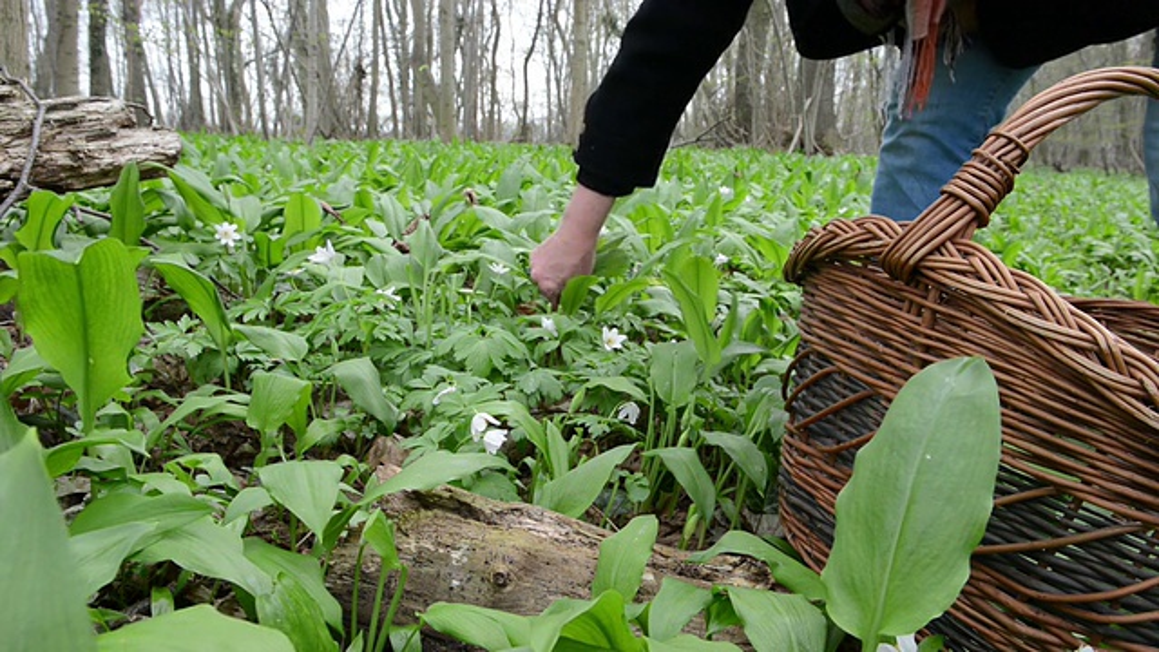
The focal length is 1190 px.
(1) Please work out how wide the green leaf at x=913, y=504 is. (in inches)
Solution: 3.0 inches.
